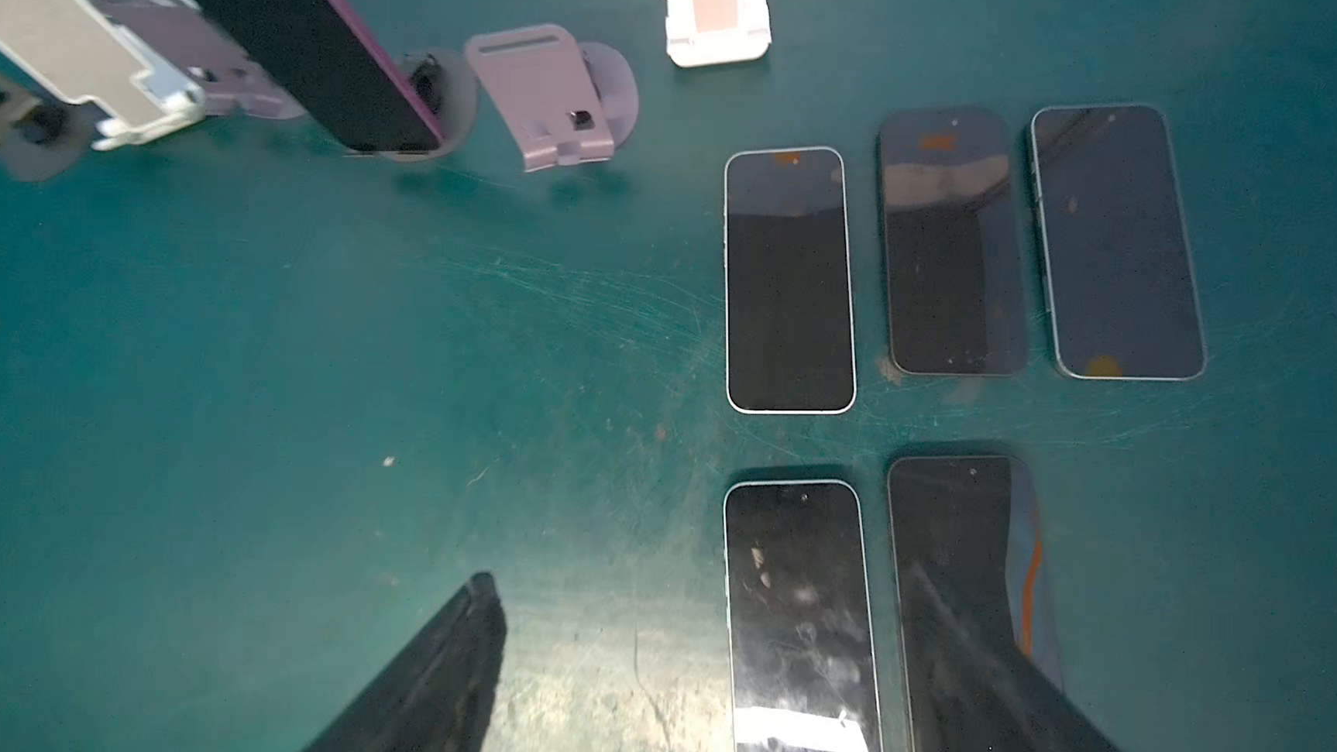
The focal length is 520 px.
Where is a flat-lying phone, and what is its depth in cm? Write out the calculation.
Position in the image: (794, 538)
Opposite edges: (731, 646), (870, 638)
Size in the image = sqrt((870 - 731)^2 + (646 - 638)^2) = 139 px
Real size ≈ 7.1 cm
Distance from the camera = focal length * real size / size in the image = 520 * 7.1 / 139 = 26.6 cm
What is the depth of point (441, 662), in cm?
7.7
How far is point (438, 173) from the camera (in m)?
0.36
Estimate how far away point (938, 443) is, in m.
0.28
